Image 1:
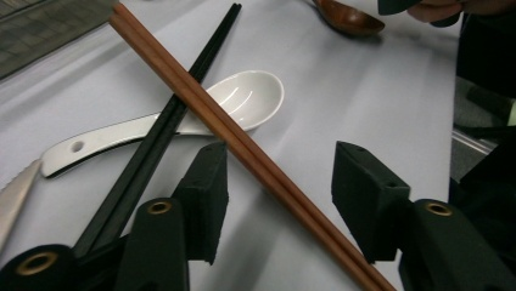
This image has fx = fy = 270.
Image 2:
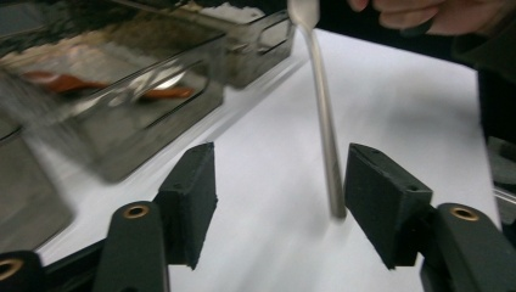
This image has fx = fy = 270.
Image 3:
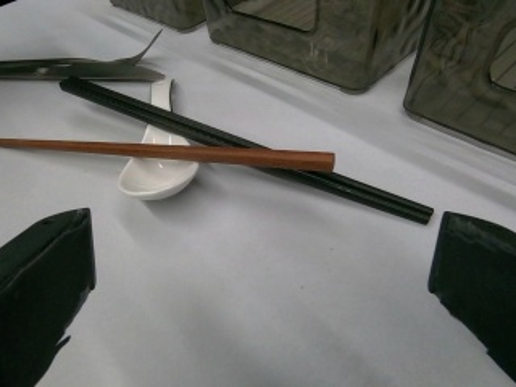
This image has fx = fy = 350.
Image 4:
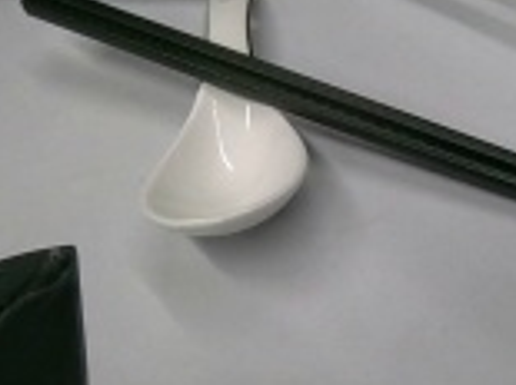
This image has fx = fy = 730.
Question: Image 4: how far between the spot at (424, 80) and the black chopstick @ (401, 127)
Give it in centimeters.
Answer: 3.4

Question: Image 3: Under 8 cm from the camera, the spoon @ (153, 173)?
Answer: no

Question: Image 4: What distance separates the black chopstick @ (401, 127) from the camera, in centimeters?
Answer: 18.7

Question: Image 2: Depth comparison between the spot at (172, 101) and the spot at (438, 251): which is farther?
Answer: spot at (172, 101)

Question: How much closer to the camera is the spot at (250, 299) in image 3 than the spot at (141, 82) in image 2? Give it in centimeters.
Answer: 3.7

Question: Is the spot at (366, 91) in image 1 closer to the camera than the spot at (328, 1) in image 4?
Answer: yes

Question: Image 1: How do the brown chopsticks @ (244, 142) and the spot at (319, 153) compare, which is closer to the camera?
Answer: brown chopsticks @ (244, 142)

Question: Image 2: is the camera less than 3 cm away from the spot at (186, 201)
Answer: no

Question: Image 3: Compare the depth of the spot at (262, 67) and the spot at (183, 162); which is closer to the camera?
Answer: spot at (183, 162)

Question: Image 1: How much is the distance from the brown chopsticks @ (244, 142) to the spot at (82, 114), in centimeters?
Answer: 10.0

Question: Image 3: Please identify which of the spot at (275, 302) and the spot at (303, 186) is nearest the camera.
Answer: spot at (275, 302)

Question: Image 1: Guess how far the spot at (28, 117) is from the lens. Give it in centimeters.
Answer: 14.6

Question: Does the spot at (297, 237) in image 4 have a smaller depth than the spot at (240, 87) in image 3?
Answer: yes

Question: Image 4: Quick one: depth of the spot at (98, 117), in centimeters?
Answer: 24.5

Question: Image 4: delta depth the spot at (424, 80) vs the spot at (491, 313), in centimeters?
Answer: 6.0

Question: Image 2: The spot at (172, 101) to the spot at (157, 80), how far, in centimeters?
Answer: 8.1

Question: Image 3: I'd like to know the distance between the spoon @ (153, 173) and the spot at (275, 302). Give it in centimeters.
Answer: 9.2

